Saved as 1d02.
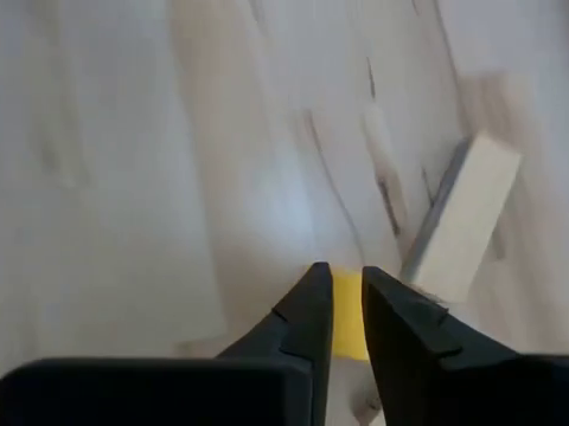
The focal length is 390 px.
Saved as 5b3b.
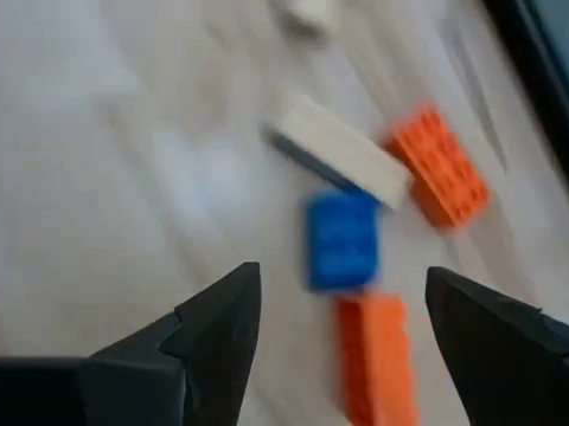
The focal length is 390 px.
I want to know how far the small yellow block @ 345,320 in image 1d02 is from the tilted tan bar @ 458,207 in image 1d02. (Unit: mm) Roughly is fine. 68 mm.
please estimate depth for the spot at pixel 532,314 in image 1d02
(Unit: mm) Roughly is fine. 169 mm.
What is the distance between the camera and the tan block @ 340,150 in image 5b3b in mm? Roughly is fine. 188 mm.
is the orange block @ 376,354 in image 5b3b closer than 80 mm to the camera Nope.
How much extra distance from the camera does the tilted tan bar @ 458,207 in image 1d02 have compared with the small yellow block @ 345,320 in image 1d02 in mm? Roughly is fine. 22 mm.
